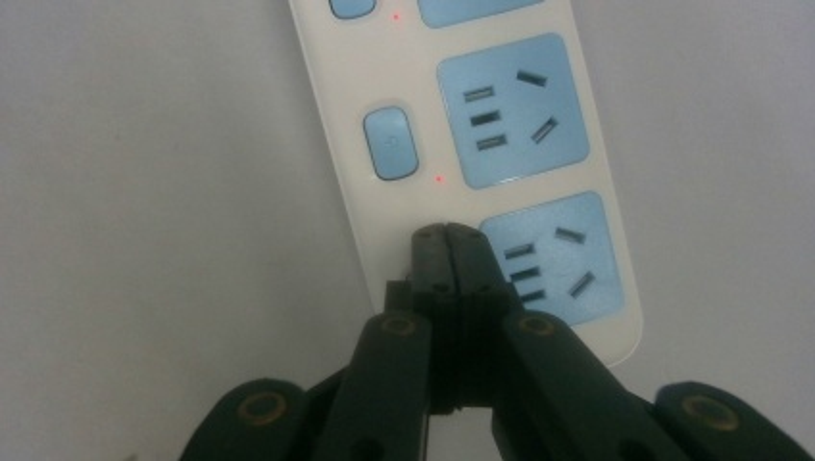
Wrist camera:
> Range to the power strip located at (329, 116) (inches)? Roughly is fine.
4
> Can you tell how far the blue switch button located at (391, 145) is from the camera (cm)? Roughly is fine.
11
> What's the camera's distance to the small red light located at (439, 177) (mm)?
108
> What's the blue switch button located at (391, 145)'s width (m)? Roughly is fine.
0.01
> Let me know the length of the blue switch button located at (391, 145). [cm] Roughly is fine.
2
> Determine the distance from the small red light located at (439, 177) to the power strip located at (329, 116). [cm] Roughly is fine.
3
